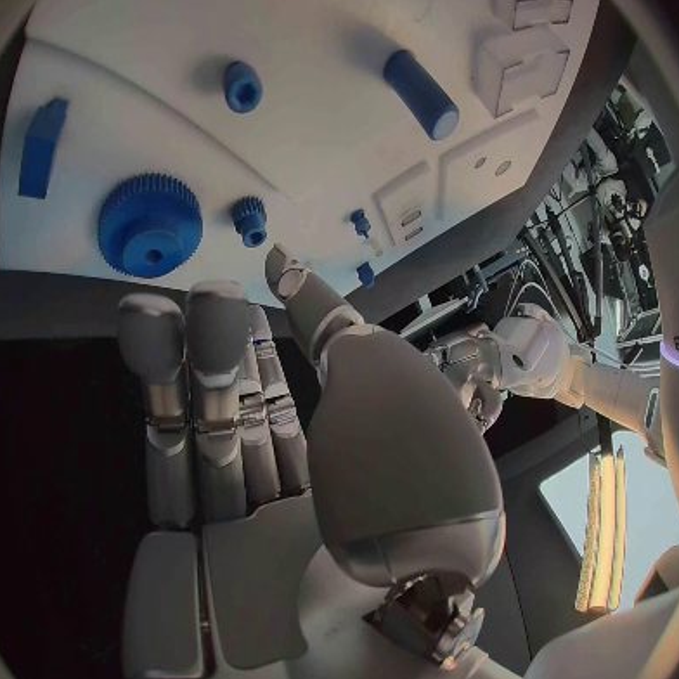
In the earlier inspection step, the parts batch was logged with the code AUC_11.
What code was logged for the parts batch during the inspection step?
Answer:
AUC_11
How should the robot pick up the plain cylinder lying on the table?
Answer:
Grip it around its sides
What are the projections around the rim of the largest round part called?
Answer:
Teeth
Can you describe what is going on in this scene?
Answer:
A grey and white robotic hand is held beside a pale work surface with several blue parts on it, including gears and a cylinder. Another robotic hand is visible to the right, with cluttered equipment and a bright light in the background.
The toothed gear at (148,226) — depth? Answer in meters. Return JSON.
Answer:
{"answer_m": 0.086}
